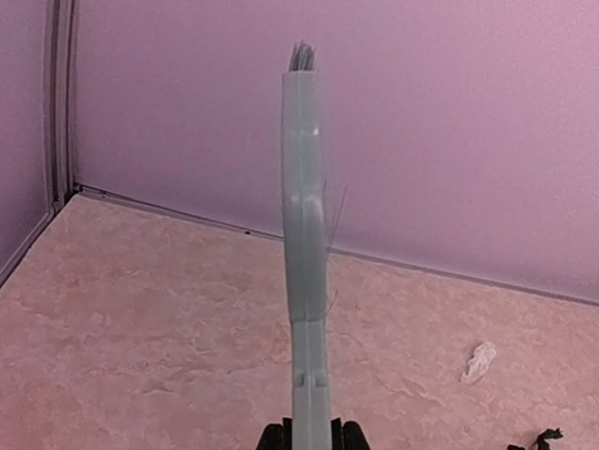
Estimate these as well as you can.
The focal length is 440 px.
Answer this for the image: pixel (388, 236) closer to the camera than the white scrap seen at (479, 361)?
No
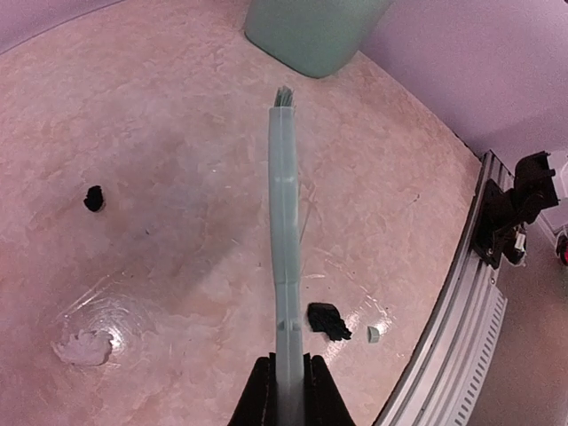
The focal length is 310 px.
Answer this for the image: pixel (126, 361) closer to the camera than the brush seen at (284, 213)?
No
